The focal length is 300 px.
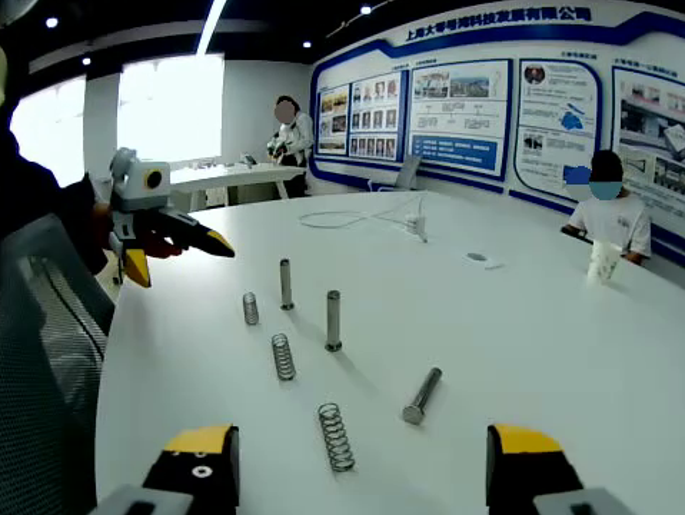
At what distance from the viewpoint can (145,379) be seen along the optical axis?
21.8 cm

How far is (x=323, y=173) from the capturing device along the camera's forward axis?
4.64 m

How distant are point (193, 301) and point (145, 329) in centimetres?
8.0

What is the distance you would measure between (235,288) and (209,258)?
0.14 metres

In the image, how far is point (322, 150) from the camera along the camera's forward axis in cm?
457.1

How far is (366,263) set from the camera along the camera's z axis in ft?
1.59

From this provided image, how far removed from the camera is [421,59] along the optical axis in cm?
256.4

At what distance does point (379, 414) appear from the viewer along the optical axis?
20.3 centimetres

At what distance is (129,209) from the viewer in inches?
11.82

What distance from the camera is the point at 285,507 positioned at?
0.425 feet

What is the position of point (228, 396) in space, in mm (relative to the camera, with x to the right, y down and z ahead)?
(-95, 110, 213)

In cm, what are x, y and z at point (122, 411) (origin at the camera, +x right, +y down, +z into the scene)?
(-19.0, 12.1, 17.8)

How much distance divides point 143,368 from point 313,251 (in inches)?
13.98

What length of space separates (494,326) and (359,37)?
428.7 cm

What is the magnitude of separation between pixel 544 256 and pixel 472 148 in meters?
2.10

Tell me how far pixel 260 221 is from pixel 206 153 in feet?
13.51

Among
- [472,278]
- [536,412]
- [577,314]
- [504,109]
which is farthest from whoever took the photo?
[504,109]

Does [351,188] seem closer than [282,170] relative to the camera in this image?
No

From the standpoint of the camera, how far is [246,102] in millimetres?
4158

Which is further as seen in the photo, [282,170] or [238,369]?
[282,170]

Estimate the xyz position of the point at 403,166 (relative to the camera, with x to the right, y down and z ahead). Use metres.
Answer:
(0.615, -0.941, 2.952)

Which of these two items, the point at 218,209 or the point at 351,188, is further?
the point at 351,188

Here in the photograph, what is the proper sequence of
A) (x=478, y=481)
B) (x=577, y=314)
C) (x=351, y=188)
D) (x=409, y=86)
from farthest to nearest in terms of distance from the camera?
(x=351, y=188)
(x=409, y=86)
(x=577, y=314)
(x=478, y=481)
